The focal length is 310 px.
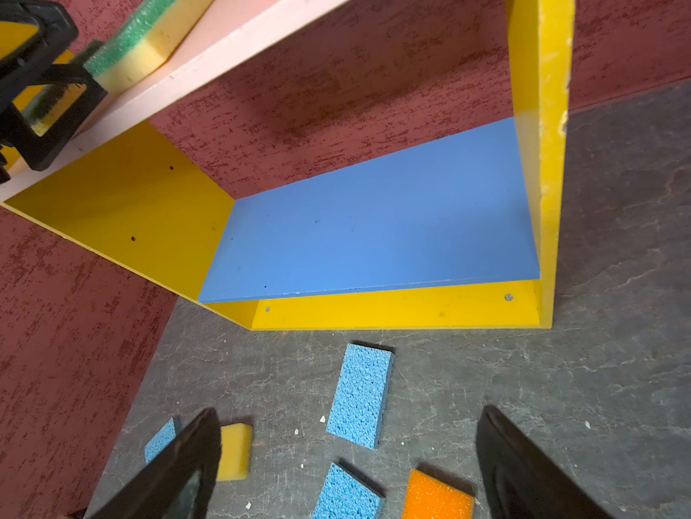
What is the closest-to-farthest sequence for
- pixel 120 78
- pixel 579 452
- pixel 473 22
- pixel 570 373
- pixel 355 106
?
pixel 120 78, pixel 579 452, pixel 570 373, pixel 473 22, pixel 355 106

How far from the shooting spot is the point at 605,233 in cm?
39.8

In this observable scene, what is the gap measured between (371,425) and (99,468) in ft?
2.23

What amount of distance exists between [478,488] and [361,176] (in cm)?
38.8

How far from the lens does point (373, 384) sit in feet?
1.44

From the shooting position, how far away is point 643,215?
15.25 inches

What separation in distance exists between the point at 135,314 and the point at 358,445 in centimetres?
66.1

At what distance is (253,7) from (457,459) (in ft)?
1.43

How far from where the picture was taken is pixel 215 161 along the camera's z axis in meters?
0.79

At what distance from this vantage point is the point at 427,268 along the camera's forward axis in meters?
0.34

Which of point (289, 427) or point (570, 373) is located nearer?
point (570, 373)

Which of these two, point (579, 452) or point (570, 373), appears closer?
point (579, 452)

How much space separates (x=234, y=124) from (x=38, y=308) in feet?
1.75

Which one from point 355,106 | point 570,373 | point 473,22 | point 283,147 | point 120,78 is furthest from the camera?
point 283,147

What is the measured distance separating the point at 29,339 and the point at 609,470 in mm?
931

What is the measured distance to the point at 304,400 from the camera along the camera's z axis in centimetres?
49.5

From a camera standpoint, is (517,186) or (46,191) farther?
(46,191)

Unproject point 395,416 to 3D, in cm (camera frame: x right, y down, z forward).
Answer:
(6.6, 19.7, 42.0)

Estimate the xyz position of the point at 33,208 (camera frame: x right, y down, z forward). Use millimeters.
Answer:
(-353, -55, 343)

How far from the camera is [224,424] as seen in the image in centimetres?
54.9

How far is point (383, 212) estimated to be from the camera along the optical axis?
0.40 meters

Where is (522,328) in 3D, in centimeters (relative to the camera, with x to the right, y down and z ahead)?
(22.5, 8.1, 39.5)

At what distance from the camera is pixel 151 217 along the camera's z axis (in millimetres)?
459
